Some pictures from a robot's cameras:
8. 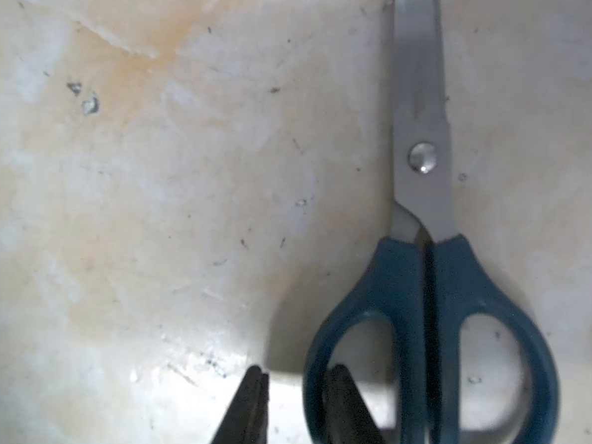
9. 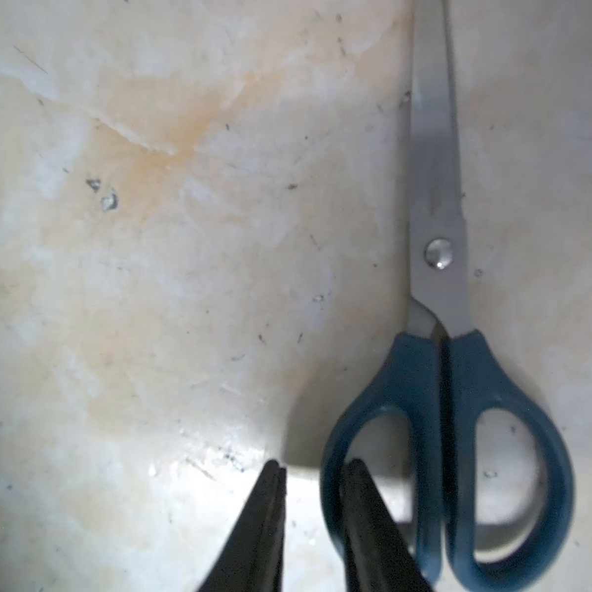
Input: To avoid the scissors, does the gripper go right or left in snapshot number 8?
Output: left
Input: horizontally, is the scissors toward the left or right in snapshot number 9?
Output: right
